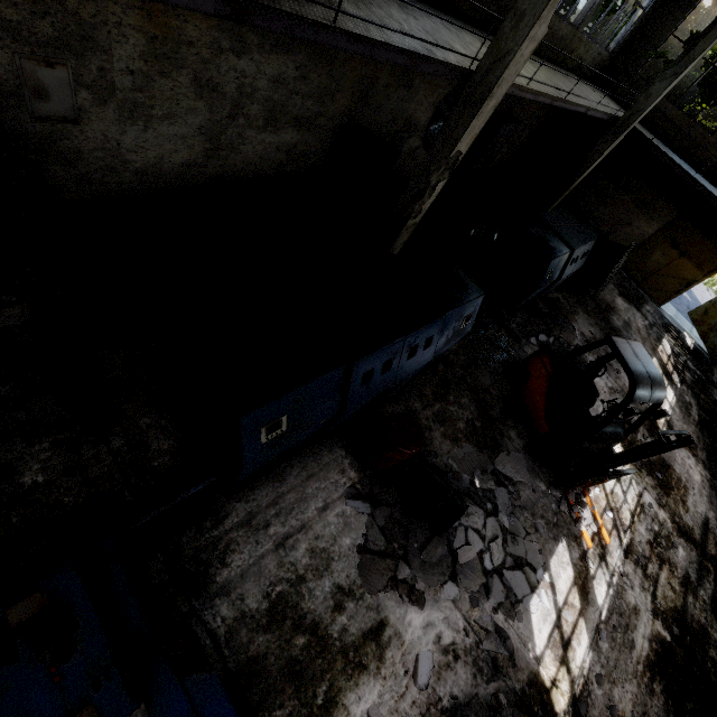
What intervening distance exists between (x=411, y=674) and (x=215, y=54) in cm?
935

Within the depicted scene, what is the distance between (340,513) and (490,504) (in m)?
2.76

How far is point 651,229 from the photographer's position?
15062mm

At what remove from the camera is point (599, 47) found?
1267 cm

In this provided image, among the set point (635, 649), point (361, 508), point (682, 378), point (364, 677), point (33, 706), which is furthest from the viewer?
point (682, 378)

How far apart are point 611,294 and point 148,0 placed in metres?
16.3

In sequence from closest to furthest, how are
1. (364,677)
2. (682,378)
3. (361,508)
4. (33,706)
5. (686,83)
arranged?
(33,706), (364,677), (361,508), (682,378), (686,83)

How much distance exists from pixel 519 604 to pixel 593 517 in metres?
2.93

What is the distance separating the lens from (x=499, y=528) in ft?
19.9

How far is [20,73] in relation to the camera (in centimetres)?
451

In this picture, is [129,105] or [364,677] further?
[129,105]

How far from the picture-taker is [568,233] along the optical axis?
34.0 ft

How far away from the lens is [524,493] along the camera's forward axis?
22.8 ft

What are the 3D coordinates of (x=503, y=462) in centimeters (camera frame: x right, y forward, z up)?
(288, 713, -206)

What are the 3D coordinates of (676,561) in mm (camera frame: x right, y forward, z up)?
(6852, 7734, -4387)

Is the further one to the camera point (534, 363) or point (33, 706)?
point (534, 363)

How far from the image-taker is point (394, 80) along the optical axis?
8250 mm

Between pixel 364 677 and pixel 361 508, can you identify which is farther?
pixel 361 508

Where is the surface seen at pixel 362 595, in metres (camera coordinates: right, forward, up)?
(0.05, 4.79, -3.17)

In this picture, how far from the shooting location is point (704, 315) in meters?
16.4

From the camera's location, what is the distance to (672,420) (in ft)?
36.1

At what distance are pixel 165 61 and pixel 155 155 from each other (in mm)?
1495

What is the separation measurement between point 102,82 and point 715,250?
1997 cm
